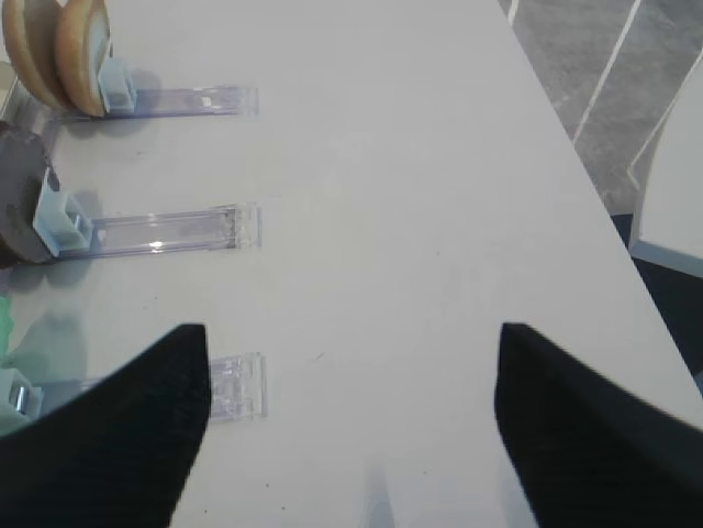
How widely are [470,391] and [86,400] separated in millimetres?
280

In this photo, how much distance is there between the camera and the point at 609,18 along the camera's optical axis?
70.58 inches

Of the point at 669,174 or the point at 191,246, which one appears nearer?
the point at 191,246

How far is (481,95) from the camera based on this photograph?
50.6 cm

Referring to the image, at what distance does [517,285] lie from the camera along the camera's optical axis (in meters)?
0.380

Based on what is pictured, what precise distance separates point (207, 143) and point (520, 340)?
393 millimetres

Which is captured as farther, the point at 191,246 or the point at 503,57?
the point at 503,57

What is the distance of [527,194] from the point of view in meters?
0.433

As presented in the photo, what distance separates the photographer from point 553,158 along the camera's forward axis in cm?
45.9

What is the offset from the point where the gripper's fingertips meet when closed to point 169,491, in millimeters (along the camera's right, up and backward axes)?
(-34, -20, 23)

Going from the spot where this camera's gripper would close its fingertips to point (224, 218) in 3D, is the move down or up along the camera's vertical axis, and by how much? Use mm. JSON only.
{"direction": "up", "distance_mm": 47}

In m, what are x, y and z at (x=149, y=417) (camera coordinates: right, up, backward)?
(-0.034, -0.028, -0.090)

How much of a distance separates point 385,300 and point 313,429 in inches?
3.90

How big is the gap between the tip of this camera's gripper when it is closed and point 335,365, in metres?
0.221

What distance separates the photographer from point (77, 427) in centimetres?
7.6

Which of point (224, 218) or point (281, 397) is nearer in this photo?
point (281, 397)

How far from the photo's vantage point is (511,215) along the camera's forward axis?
0.419 meters

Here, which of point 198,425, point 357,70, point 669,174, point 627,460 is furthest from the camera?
point 357,70

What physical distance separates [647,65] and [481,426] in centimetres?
168.0

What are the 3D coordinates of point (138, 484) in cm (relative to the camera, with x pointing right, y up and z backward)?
(-3.4, -3.8, -8.6)

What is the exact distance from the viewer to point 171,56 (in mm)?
521

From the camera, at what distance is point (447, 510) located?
29.1 cm

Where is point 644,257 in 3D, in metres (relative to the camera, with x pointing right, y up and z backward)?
(0.235, -0.009, -0.438)

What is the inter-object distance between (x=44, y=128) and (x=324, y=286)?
280 millimetres

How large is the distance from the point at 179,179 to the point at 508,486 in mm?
317

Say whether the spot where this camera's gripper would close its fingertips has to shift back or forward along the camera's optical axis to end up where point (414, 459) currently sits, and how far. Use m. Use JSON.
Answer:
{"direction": "forward", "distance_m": 0.184}

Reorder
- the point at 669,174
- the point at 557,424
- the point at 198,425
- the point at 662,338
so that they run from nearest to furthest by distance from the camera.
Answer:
1. the point at 557,424
2. the point at 198,425
3. the point at 662,338
4. the point at 669,174
